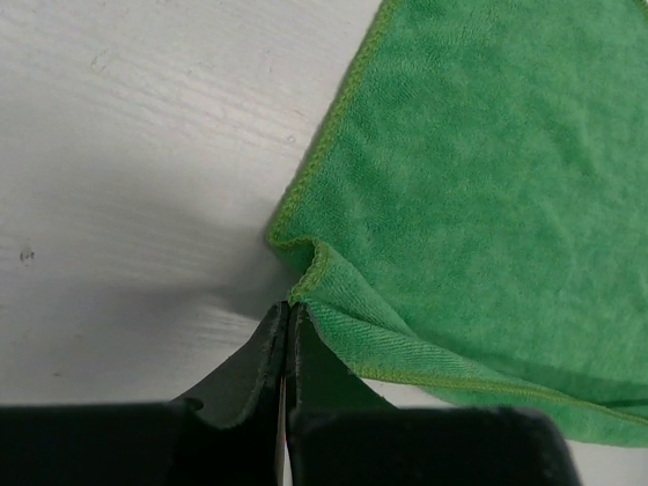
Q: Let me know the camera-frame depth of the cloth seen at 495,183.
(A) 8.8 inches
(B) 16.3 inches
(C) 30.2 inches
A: (A)
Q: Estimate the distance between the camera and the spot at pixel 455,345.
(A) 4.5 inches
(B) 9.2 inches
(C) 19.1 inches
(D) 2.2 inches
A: (B)
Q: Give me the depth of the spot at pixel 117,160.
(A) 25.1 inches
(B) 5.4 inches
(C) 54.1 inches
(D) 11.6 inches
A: (B)
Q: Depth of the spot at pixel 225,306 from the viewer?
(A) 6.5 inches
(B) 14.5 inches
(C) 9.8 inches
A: (A)
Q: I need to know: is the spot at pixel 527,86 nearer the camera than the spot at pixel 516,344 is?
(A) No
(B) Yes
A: (B)
